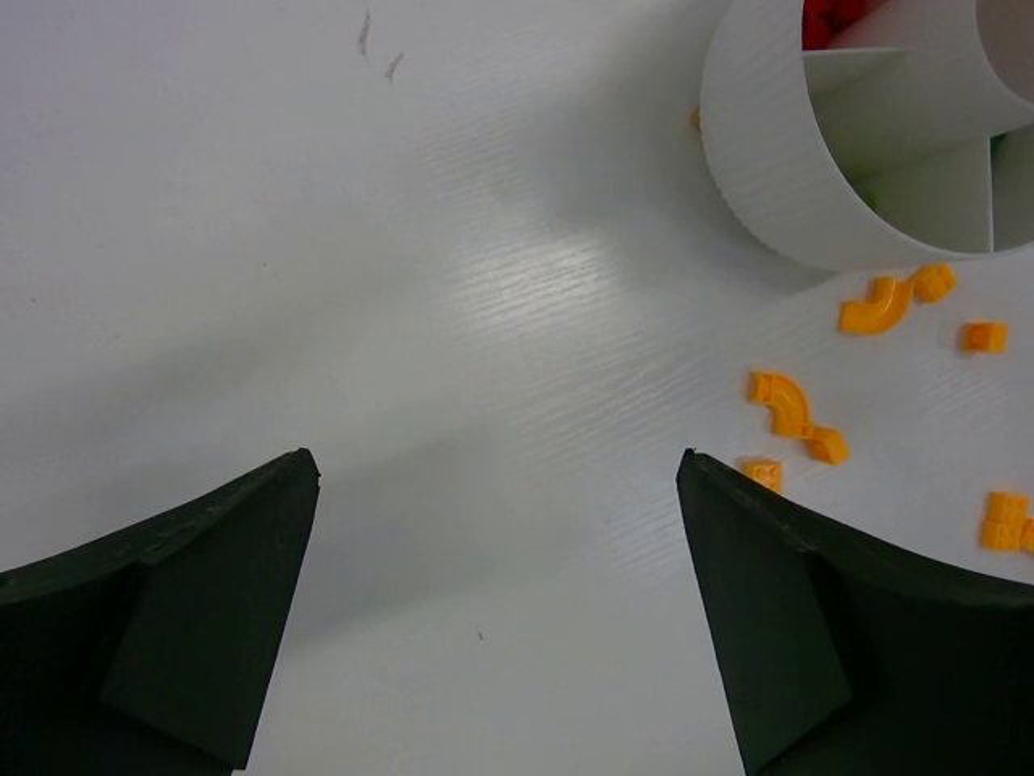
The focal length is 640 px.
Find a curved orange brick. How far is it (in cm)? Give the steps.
Location: (874, 316)
Edges: (847, 332), (912, 281)
Apparent size = sqrt((912 - 847)^2 + (332 - 281)^2) = 83 px
Actual size ≈ 4.4 cm
Depth = focal length * actual size / apparent size = 640 * 4.4 / 83 = 33.9 cm
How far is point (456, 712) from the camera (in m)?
0.300
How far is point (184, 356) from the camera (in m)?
0.263
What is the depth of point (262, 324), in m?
0.268
